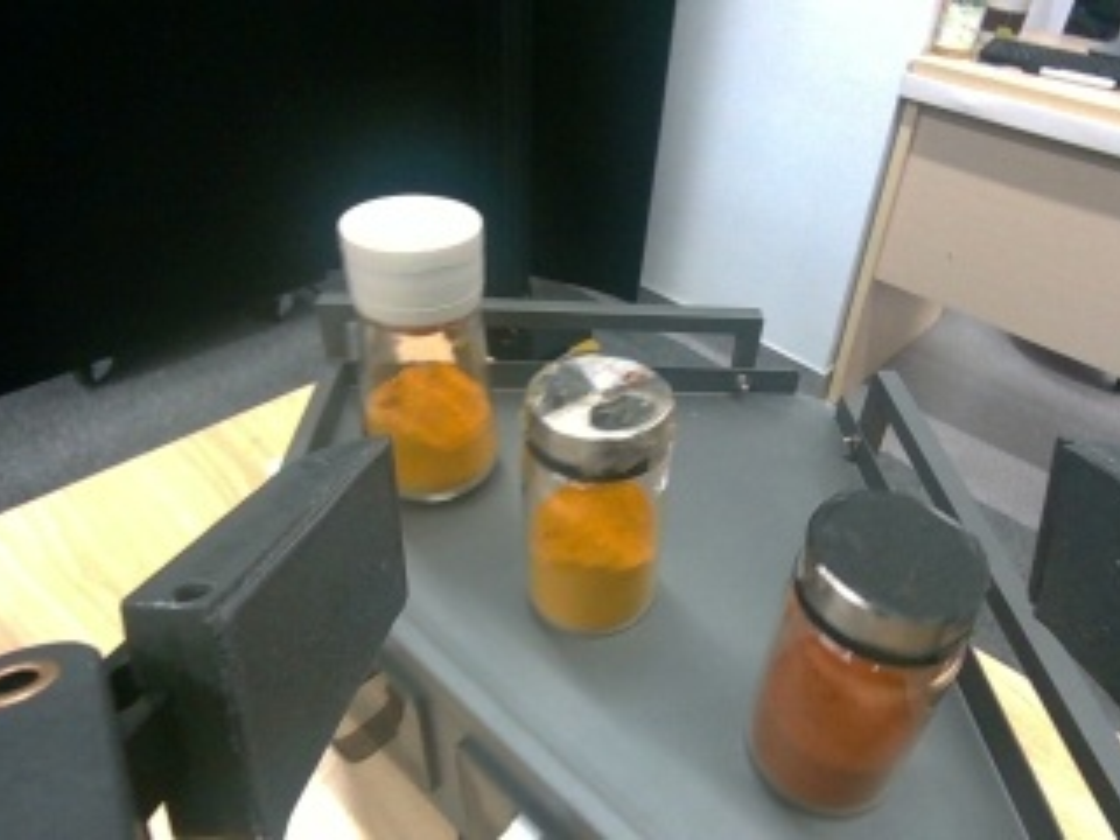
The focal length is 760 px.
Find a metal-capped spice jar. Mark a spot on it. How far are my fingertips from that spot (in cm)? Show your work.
Where the fingertips would meet: pixel (709, 479), depth ≈ 11.2 cm
Metal-capped spice jar: pixel (596, 407), depth ≈ 27.1 cm
Forward = object depth - fingertip depth = 27.1 - 11.2 = 15.9 cm
Right of the fingertips ≈ -2.7 cm
Down from the fingertips ≈ -1.4 cm
Distance = sqrt(forward^2 + right^2 + down^2) = sqrt(15.9^2 + (-2.7)^2 + (-1.4)^2) = 16.2 cm
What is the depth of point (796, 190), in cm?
172.6
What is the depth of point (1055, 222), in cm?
139.2
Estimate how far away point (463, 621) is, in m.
0.319
